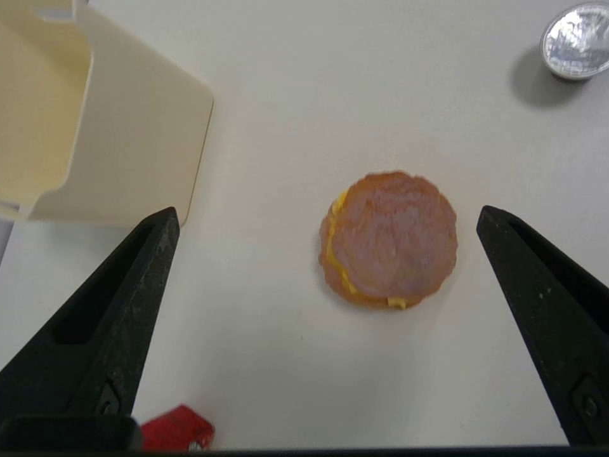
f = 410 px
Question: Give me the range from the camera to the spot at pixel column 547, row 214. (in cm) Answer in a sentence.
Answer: It's 22.0 cm away.

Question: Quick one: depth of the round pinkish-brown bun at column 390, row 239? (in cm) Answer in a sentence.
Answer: It's roughly 19.9 cm from the lens.

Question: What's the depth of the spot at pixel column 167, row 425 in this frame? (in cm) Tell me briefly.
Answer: Close to 25.5 cm.

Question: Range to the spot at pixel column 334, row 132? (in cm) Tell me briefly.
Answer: Approximately 27.6 cm.

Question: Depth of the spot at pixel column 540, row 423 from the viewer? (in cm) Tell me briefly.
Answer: 21.5 cm.

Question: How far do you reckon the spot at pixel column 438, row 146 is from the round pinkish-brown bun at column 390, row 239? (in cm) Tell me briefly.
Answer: Looks like 8.2 cm.

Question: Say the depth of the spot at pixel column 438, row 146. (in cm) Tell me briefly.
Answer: About 24.7 cm.

